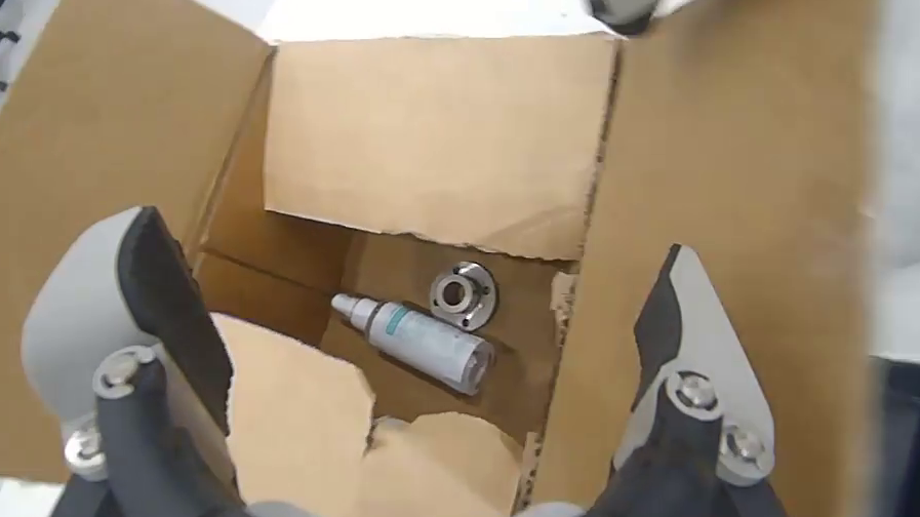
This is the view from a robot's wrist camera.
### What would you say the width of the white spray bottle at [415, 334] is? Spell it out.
Four centimetres.

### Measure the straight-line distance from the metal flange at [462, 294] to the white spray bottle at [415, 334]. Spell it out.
Five centimetres.

